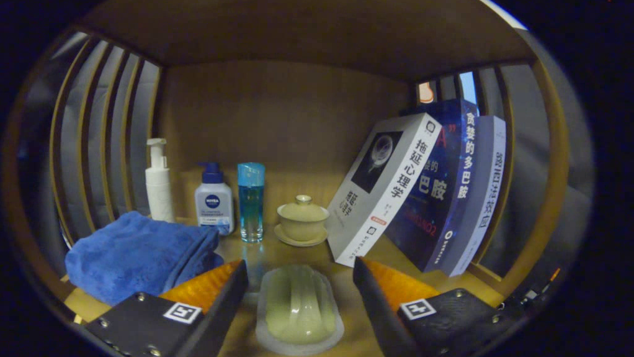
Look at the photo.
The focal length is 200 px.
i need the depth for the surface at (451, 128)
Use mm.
about 209 millimeters

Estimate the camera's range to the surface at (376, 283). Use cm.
about 10.0 centimeters

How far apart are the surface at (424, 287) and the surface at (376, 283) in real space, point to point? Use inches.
about 1.2 inches

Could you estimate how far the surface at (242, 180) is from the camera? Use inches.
about 10.6 inches

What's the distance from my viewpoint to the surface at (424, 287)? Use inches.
about 3.4 inches

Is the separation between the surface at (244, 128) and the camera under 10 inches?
no

